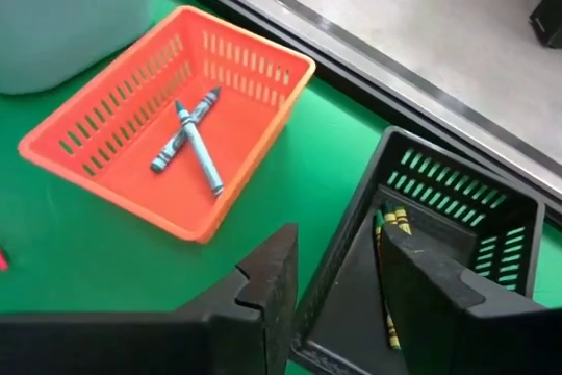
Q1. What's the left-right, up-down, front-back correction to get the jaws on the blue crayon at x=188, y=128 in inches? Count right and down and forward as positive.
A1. [-4, 0, 6]

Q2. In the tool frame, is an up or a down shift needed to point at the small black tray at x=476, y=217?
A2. down

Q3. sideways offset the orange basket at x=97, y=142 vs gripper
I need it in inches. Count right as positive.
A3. -6

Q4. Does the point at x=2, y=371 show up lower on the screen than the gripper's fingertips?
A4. yes

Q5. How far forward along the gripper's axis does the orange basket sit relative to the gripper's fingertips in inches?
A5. 5

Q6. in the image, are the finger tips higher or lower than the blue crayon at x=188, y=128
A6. lower

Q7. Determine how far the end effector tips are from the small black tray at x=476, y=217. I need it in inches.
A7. 7

